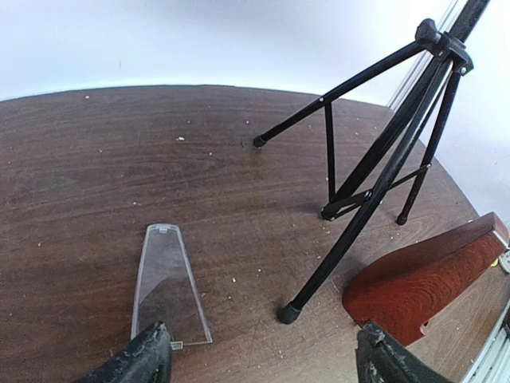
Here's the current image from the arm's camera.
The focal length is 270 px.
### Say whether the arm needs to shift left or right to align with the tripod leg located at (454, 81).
Right

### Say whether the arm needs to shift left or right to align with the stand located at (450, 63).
Right

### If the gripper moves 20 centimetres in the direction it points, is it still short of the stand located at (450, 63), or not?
No

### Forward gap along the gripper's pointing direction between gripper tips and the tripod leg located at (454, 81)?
0.173 metres

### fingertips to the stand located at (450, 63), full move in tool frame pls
Right: 0.161 metres / up: 0.123 metres / forward: 0.145 metres

